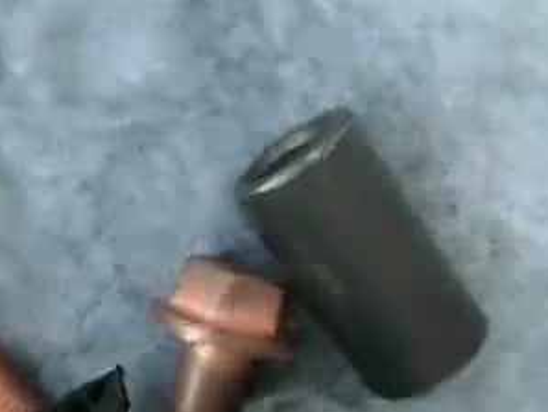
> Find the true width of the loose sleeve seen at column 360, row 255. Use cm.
Close to 1.7 centimeters.
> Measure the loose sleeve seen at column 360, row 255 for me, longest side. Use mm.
About 36 millimeters.
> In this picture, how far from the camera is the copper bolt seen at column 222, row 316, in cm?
Looks like 10.3 centimeters.
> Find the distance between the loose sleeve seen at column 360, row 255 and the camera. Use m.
Approximately 0.098 meters.
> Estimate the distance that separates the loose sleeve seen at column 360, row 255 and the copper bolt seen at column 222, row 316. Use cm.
Around 1.8 centimeters.
